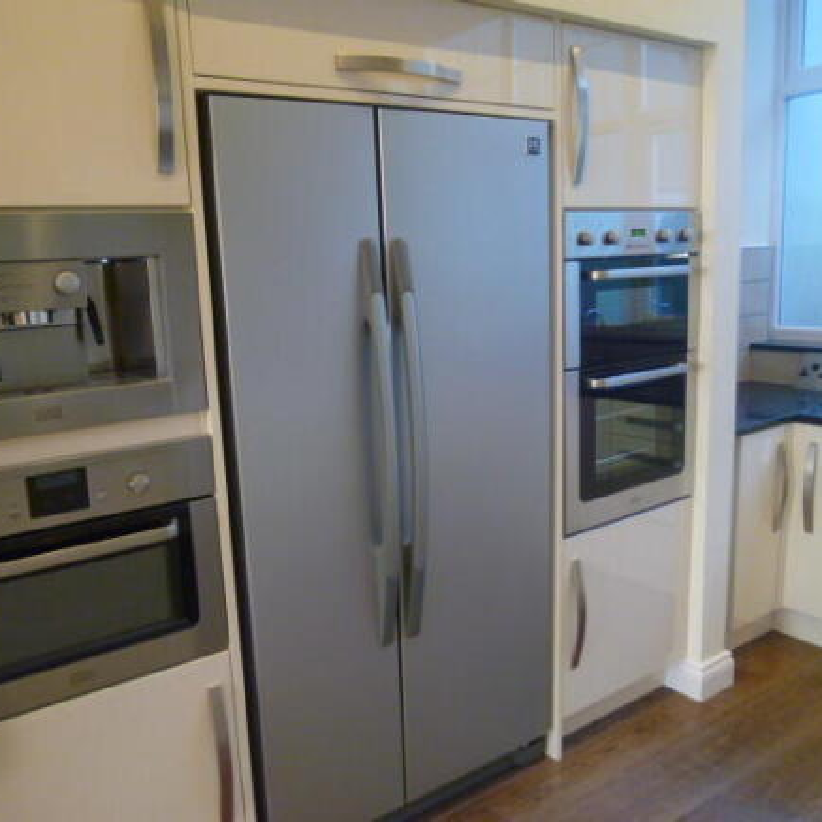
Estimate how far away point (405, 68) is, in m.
1.671
